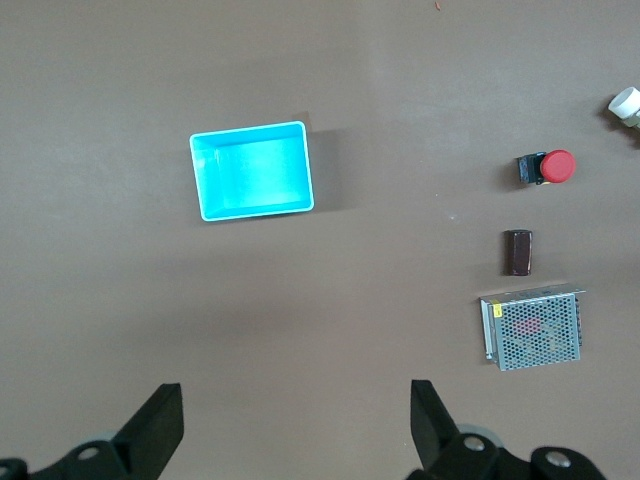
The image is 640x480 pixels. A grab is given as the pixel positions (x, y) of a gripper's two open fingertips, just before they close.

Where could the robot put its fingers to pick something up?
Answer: [[249, 122], [252, 144]]

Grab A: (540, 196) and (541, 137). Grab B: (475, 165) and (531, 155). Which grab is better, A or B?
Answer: A

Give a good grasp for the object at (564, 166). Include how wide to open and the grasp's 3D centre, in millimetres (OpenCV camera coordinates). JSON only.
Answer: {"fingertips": [[545, 190], [546, 143]], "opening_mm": 59, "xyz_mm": [280, -97, 484]}

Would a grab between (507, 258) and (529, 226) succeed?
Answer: No

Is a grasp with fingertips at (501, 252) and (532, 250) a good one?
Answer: Yes

